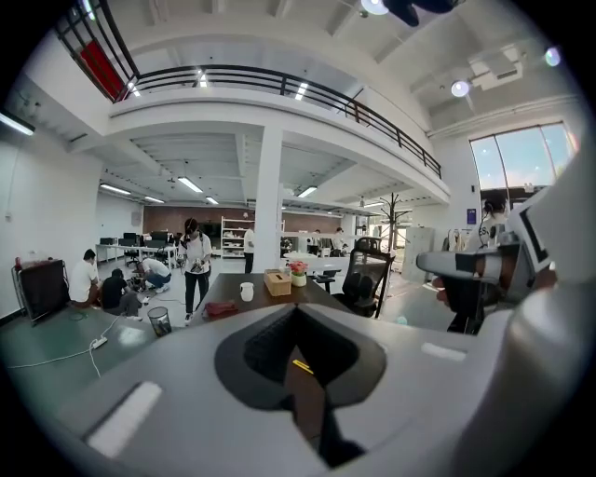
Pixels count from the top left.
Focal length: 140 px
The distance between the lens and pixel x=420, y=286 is 2.79 m.
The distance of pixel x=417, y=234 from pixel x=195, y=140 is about 6.21 m.
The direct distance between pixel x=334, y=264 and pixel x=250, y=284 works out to 1.43 m.
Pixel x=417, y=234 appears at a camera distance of 3.80 m.
